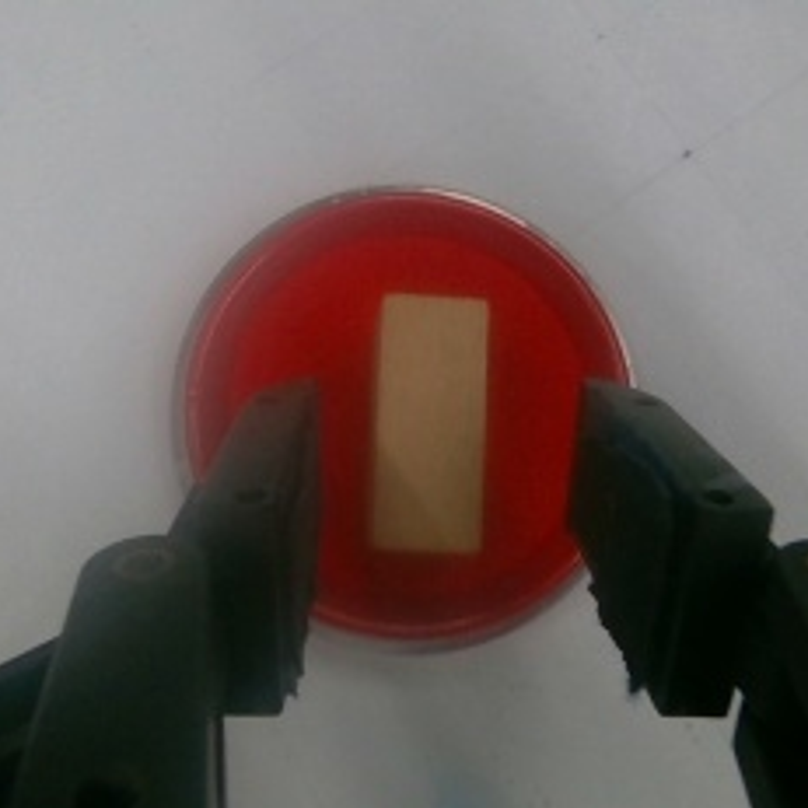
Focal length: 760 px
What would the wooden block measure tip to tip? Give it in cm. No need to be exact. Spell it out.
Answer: Four centimetres.
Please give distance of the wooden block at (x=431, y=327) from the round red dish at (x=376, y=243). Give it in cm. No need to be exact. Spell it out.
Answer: Three centimetres.
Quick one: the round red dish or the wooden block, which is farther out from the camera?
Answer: The round red dish.
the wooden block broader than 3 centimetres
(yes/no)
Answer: No.
